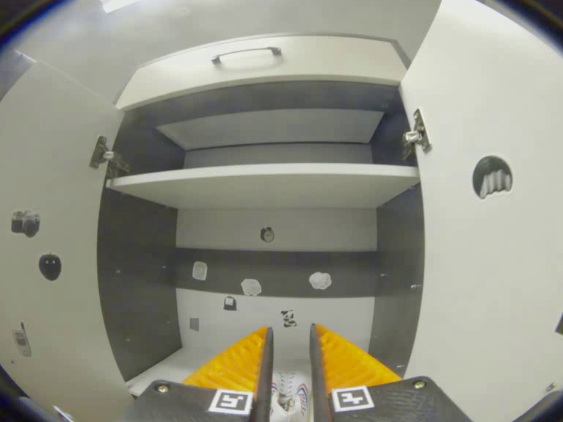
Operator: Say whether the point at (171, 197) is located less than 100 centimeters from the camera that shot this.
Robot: yep
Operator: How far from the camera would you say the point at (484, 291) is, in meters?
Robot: Estimated at 0.127 meters.
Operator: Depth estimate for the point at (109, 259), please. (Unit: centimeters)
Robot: Looks like 33.1 centimeters.
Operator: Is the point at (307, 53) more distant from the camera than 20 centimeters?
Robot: yep
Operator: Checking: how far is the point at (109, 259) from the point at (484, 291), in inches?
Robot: About 20.3 inches, straight-line.
